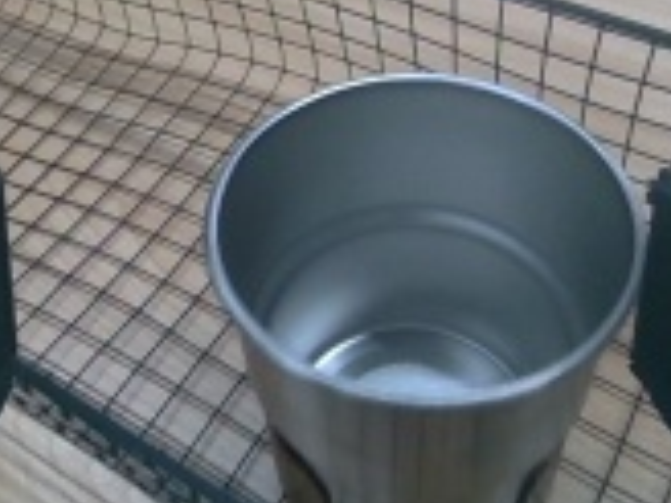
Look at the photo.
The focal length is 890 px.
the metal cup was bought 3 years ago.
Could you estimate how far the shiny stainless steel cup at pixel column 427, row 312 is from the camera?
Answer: 238 mm
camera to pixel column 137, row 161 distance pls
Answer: 293 mm
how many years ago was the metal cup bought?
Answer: the metal cup was bought 3 years ago.
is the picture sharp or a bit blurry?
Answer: a bit blurry
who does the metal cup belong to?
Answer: i can't tell who owns the cup from the photo.
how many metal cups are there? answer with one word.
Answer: one
